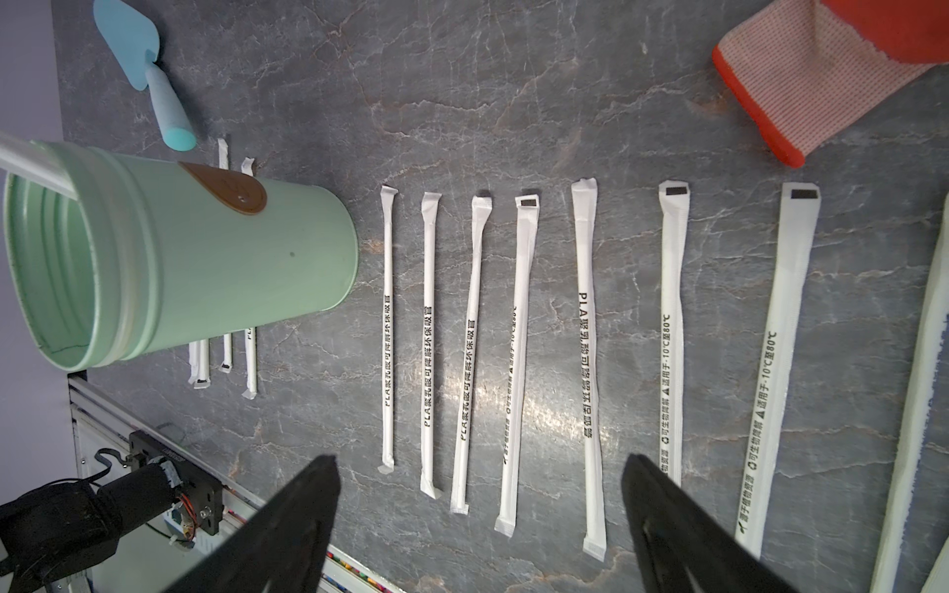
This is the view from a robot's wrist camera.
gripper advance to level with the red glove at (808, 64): 123 millimeters
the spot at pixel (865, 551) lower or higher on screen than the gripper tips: lower
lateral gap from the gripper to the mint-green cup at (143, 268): left: 158 millimeters
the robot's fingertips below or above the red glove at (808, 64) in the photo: below
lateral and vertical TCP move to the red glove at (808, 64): right: 155 millimeters, then up: 106 millimeters
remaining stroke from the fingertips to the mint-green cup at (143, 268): 80 millimeters
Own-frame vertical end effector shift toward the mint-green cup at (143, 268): up
